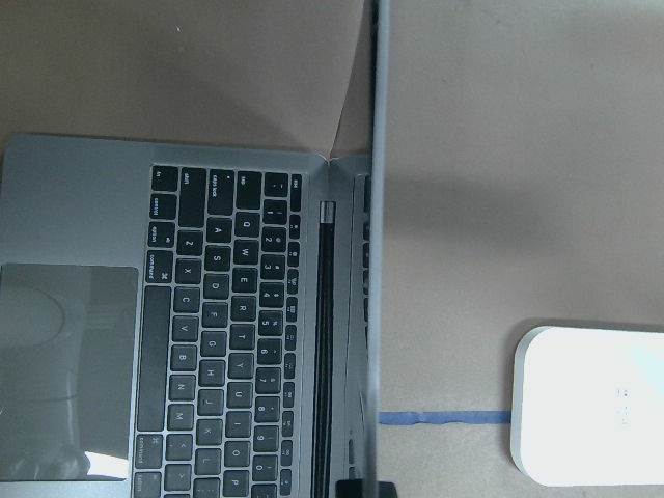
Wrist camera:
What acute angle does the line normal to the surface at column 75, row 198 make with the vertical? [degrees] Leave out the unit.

1

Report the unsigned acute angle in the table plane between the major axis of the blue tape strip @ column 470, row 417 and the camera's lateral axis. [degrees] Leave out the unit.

3

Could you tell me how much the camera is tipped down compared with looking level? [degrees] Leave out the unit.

78

